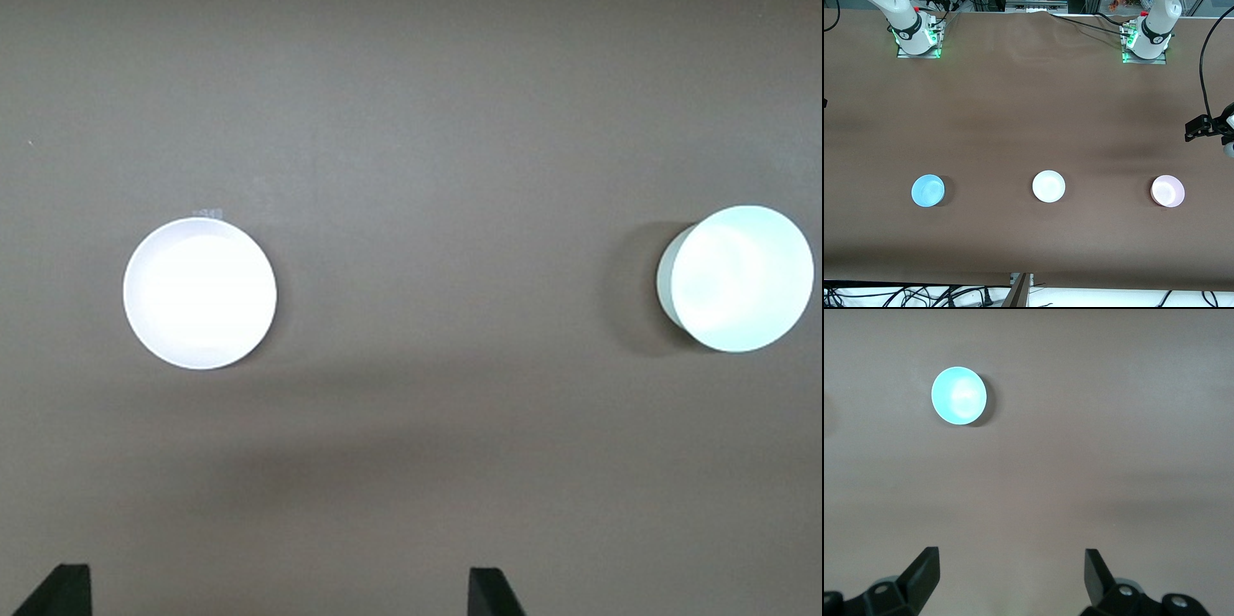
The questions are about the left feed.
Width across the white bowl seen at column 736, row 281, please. About 5.0 inches
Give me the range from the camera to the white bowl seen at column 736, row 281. About 21.5 inches
